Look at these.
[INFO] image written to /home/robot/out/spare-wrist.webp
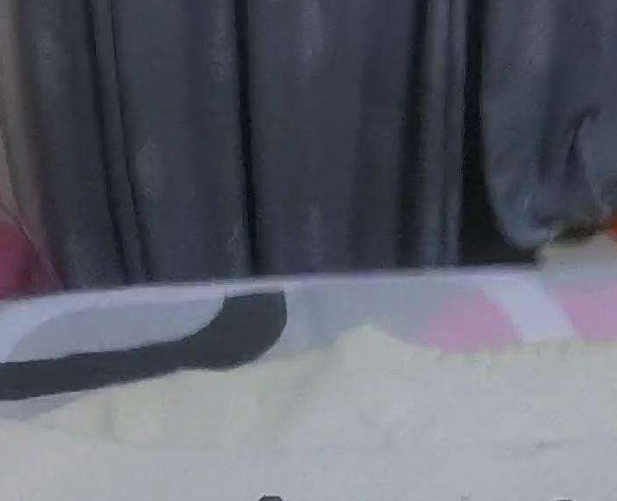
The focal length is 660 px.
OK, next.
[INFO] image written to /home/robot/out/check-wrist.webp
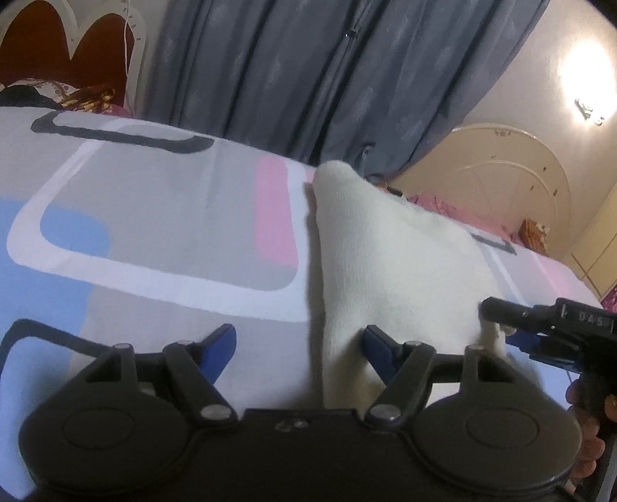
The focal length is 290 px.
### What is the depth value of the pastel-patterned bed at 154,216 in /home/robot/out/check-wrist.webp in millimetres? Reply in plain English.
The pastel-patterned bed at 154,216 in /home/robot/out/check-wrist.webp lies at roughly 187 mm from the camera.

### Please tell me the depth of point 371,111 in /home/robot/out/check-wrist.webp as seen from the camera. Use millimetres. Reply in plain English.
Point 371,111 in /home/robot/out/check-wrist.webp lies at roughly 1002 mm from the camera.

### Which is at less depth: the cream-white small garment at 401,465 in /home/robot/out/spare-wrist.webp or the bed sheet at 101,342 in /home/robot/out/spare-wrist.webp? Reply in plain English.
When the cream-white small garment at 401,465 in /home/robot/out/spare-wrist.webp and the bed sheet at 101,342 in /home/robot/out/spare-wrist.webp are compared by distance to the camera, the closer is the cream-white small garment.

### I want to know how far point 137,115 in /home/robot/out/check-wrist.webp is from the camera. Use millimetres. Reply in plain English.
Seen from the camera, point 137,115 in /home/robot/out/check-wrist.webp lies at a depth of 966 mm.

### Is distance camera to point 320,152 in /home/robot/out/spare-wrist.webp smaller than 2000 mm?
yes

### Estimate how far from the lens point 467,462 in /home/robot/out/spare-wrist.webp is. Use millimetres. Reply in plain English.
The depth of point 467,462 in /home/robot/out/spare-wrist.webp is 186 mm.

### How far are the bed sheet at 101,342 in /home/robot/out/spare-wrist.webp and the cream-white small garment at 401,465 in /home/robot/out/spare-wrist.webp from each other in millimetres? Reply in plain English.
Between the bed sheet at 101,342 in /home/robot/out/spare-wrist.webp and the cream-white small garment at 401,465 in /home/robot/out/spare-wrist.webp, the distance is 136 mm.

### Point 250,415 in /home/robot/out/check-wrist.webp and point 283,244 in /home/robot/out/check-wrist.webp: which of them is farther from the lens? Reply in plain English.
Of the pair point 250,415 in /home/robot/out/check-wrist.webp and point 283,244 in /home/robot/out/check-wrist.webp, the one farther out is point 283,244 in /home/robot/out/check-wrist.webp.

